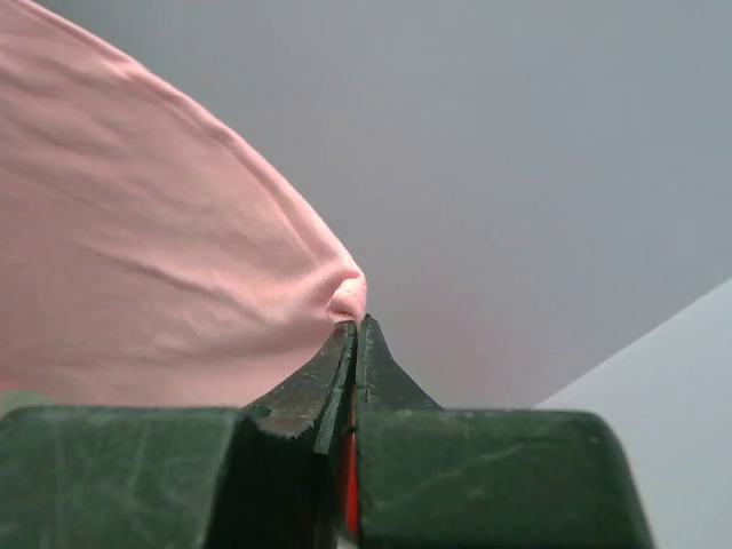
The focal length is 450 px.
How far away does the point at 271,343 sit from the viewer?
224 mm

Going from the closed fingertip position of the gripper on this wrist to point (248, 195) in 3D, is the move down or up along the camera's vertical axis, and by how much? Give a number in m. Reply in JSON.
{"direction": "up", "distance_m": 0.057}

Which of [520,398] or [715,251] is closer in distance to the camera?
[715,251]

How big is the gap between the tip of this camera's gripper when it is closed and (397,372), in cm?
5.4

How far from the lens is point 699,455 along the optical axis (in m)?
0.440

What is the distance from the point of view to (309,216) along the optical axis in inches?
8.41

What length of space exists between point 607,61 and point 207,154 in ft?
1.621

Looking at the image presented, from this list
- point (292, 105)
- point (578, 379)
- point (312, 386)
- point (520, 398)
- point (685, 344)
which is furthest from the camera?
point (520, 398)

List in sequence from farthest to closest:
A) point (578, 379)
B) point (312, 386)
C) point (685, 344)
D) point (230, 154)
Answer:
point (578, 379), point (685, 344), point (230, 154), point (312, 386)

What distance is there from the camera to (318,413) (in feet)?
0.240

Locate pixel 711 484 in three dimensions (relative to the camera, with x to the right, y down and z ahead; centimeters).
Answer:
(31.2, 19.7, 41.2)

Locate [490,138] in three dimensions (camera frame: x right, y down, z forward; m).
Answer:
(0.153, -0.177, 0.598)

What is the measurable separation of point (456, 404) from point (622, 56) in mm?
604

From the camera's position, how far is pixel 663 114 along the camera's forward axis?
519mm

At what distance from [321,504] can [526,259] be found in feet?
2.090

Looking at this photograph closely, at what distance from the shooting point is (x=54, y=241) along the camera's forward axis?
235 millimetres

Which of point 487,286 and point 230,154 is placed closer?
point 230,154

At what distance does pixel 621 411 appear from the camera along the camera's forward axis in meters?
0.579

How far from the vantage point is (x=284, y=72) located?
25.63 inches

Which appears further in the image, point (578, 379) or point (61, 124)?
point (578, 379)

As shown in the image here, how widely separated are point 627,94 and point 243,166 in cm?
49.6

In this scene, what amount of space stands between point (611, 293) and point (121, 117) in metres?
0.626

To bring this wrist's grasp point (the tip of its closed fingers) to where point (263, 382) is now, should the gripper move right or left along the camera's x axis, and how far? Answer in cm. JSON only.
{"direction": "left", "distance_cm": 5.2}

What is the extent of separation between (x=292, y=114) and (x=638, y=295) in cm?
56.5

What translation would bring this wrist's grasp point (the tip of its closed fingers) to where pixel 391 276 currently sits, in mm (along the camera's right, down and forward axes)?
(33, -12, 603)

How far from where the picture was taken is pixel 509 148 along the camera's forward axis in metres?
0.594

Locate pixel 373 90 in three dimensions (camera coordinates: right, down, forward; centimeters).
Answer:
(-0.3, -25.0, 62.0)
